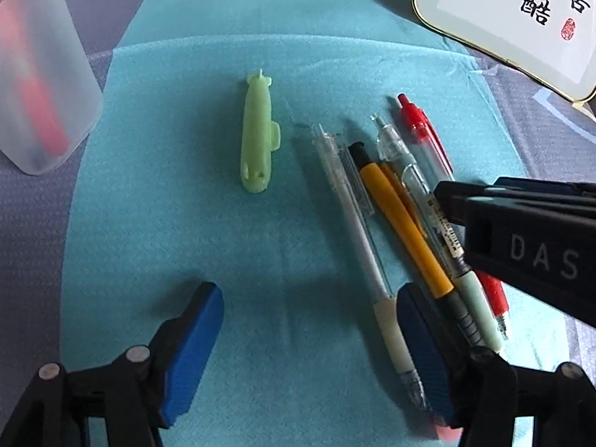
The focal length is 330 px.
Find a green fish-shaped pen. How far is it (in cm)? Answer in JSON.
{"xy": [262, 135], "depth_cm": 14.4}
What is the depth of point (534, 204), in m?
0.065
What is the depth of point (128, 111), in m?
0.152
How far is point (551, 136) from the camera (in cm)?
19.6
